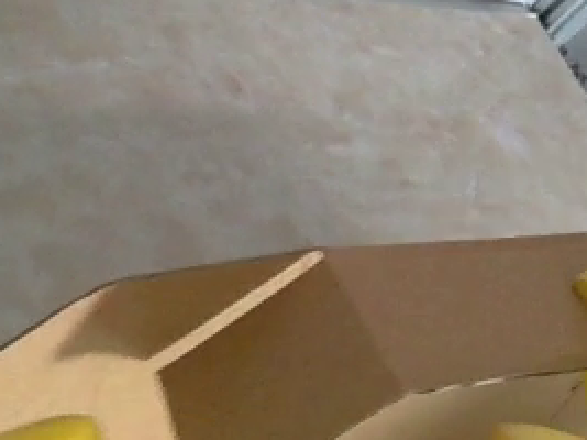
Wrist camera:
The spot at pixel (x=315, y=5) lies at roughly 59.7 cm from the camera.
The image puts the spot at pixel (x=161, y=3) at a depth of 51.3 cm.
Weighing the spot at pixel (x=546, y=29) against the spot at pixel (x=451, y=320) for camera distance, the nearer is the spot at pixel (x=451, y=320).
From where the picture was taken, the spot at pixel (x=530, y=284) is about 23.1 cm away.
distance from the spot at pixel (x=530, y=284) to the spot at pixel (x=161, y=3) is roughly 34.9 cm
